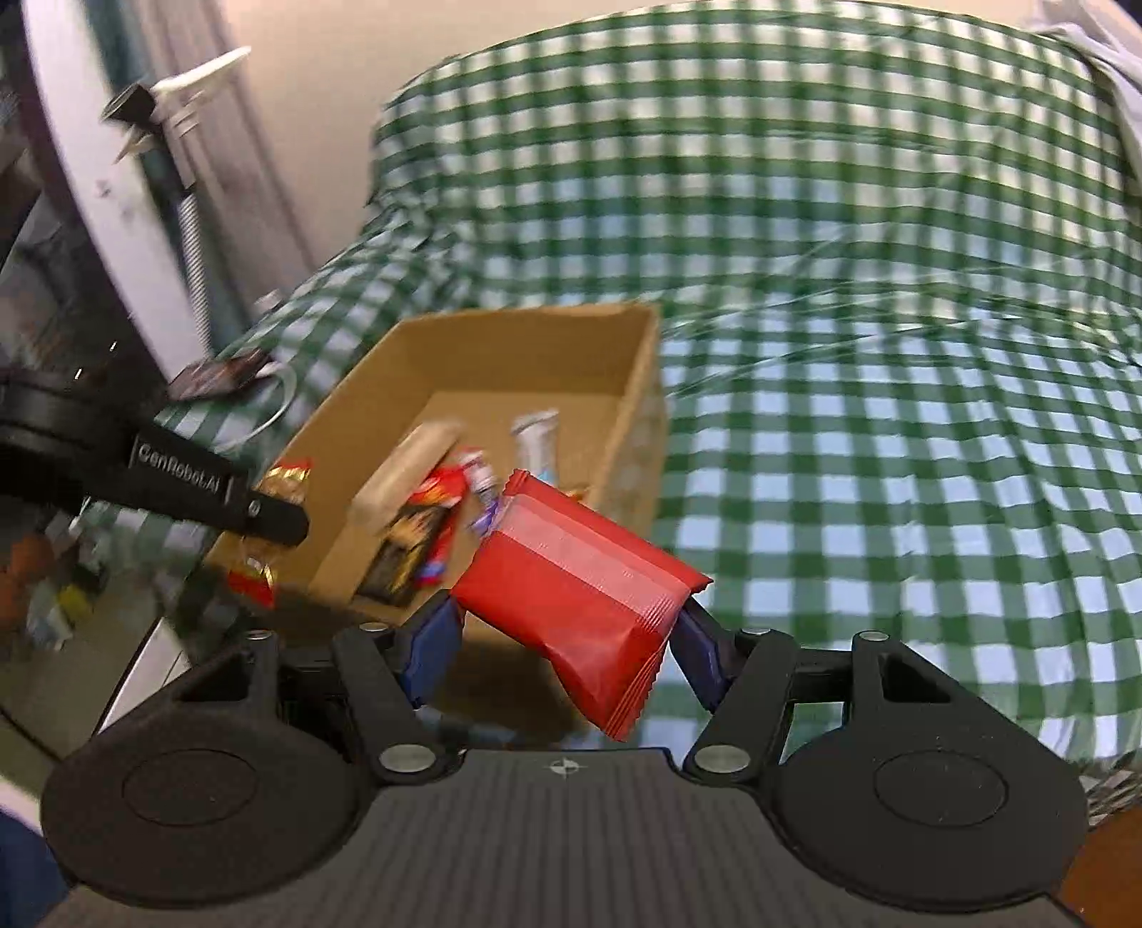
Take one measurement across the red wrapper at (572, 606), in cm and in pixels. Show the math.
Actual size ≈ 5.5 cm
Edges: (476, 551), (662, 658)
Size in the image = √((662 - 476)² + (658 - 551)²) = 215 px
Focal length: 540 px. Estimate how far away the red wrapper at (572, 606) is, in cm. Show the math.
Distance from the camera = focal length · actual size / size in the image = 540 · 5.5 / 215 = 13.8 cm
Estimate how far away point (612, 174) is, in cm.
66.0
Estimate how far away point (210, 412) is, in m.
0.46
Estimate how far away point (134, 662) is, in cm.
87.7
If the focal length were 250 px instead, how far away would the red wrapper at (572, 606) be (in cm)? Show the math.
Distance from the camera = focal length · actual size / size in the image = 250 · 5.5 / 215 = 6.4 cm
